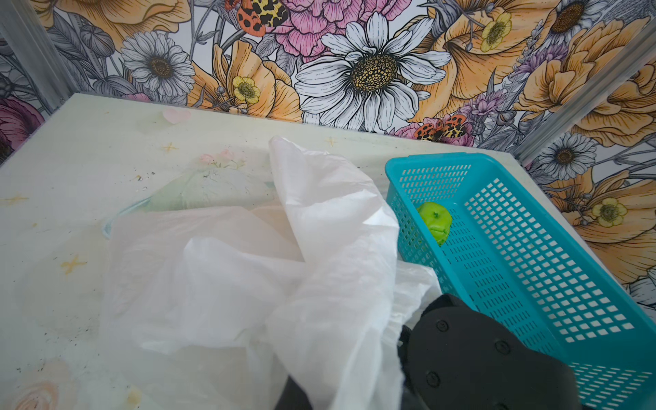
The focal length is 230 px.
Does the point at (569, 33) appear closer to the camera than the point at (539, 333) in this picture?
Nope.
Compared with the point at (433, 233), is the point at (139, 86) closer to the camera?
Nope.
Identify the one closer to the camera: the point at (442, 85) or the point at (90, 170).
point at (90, 170)
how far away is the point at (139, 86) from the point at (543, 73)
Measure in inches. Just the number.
36.9
